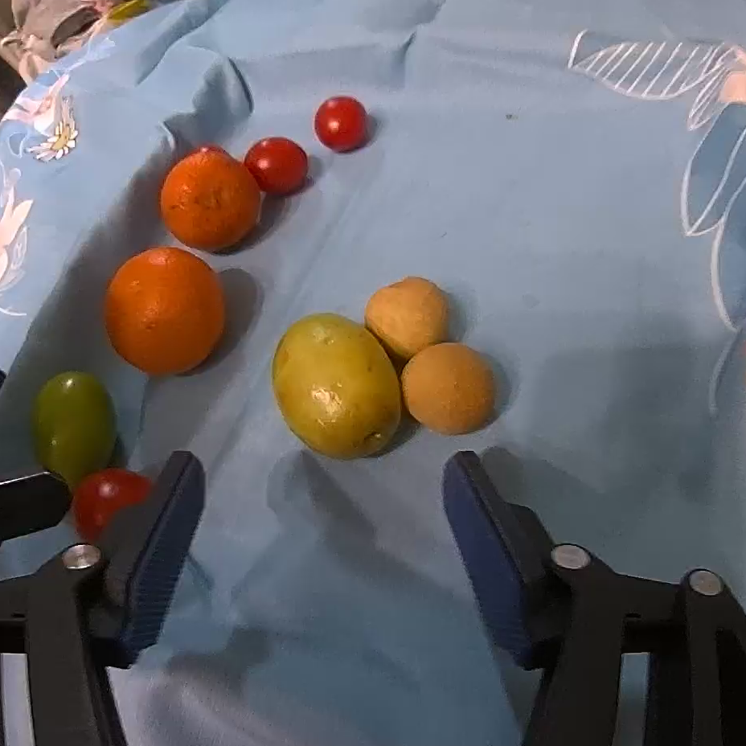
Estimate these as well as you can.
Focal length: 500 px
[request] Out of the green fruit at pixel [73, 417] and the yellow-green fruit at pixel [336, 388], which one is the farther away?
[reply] the green fruit
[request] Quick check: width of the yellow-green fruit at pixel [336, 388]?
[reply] 0.033m
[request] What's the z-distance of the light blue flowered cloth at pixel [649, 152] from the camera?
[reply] 0.172m
